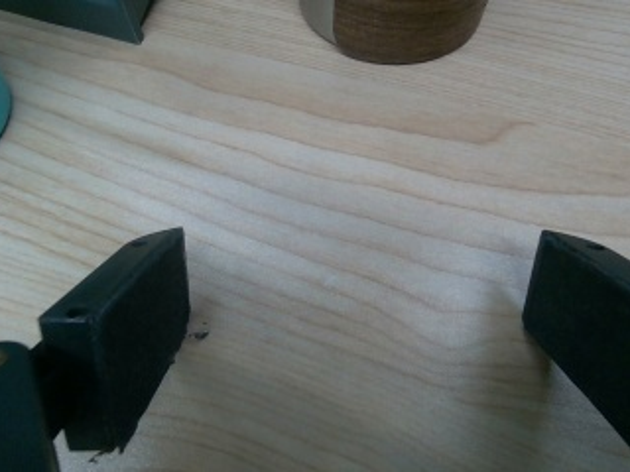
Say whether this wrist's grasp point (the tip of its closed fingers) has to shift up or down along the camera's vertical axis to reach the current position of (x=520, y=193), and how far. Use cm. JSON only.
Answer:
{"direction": "up", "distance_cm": 1.8}

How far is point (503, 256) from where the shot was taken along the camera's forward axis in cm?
11.0

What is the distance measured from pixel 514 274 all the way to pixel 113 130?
12.1 centimetres

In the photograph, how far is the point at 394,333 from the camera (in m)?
0.101

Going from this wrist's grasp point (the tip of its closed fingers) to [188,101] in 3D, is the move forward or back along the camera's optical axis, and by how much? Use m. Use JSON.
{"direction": "forward", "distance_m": 0.022}

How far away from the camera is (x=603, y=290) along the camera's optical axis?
6.8 cm

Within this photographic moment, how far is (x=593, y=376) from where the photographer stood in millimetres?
71

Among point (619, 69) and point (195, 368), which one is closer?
point (195, 368)

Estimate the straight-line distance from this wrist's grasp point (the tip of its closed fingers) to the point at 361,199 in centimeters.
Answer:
1.8

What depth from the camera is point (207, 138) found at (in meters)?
0.128

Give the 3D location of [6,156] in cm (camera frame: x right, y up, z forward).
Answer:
(-9.1, 2.4, 12.6)

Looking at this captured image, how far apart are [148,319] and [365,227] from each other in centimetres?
6.0

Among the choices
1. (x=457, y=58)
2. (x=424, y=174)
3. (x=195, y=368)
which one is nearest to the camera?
(x=195, y=368)

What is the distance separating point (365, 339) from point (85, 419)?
0.195 feet

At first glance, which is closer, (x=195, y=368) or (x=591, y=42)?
(x=195, y=368)

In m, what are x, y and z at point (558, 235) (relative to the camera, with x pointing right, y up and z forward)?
(0.047, 0.000, 0.083)

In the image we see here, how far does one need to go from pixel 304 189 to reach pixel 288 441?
0.064 m

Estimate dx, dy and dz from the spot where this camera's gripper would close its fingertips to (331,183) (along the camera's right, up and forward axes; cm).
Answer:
(-0.4, 2.1, 0.8)

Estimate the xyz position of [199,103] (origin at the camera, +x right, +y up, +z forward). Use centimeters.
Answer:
(-3.6, 4.2, 13.4)

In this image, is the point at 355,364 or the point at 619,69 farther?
the point at 619,69

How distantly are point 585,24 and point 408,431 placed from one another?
15.1cm

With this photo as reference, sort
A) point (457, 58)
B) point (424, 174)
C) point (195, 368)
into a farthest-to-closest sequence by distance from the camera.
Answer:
point (457, 58) → point (424, 174) → point (195, 368)

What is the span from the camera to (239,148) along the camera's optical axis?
4.97 inches

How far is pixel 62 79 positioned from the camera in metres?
0.140

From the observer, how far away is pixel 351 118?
0.131 metres

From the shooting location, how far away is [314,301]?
0.343 ft
